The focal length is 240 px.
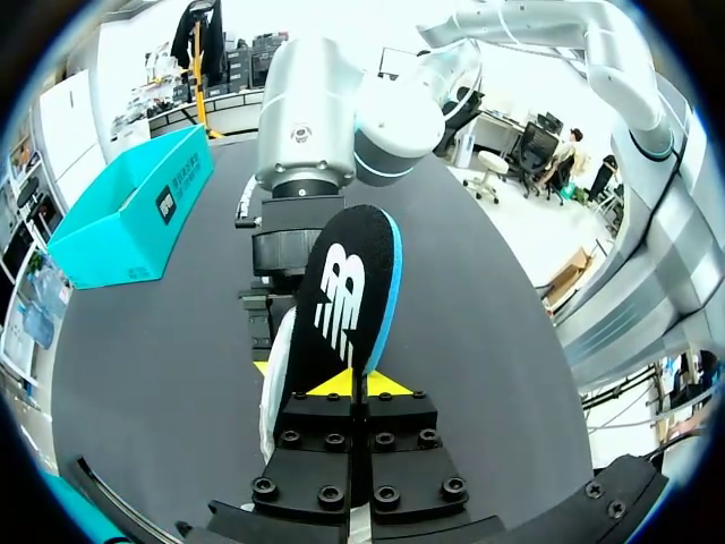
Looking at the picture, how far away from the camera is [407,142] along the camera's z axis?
22.5 cm

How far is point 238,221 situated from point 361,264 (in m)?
0.156

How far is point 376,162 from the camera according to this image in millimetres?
272

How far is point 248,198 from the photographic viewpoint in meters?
0.212

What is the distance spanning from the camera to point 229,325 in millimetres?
269

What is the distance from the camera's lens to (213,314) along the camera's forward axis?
0.274 meters

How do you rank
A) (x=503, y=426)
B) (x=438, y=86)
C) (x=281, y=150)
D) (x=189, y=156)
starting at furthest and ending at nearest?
(x=189, y=156) → (x=438, y=86) → (x=503, y=426) → (x=281, y=150)

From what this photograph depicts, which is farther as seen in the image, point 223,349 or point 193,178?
point 193,178

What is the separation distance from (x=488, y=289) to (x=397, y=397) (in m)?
0.340

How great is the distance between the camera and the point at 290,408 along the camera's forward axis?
7.4 centimetres

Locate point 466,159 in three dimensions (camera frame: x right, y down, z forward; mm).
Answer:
(1291, -1455, 2478)

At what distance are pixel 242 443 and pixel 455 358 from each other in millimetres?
275

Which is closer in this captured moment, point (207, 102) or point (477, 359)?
point (477, 359)

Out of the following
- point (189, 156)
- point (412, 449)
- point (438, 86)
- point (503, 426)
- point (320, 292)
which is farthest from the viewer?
point (189, 156)

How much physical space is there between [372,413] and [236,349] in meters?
0.239

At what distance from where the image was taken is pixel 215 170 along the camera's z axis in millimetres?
498

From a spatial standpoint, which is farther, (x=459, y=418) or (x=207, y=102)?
(x=207, y=102)

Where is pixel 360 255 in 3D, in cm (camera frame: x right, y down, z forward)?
(0.0, -1.0, 10.8)

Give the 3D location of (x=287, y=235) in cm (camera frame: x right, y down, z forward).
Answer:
(-4.5, -2.6, 13.9)

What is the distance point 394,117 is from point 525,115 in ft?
13.755

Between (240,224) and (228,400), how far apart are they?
0.191 metres

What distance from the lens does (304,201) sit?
0.183 metres

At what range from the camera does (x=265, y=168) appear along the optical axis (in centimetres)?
17.6
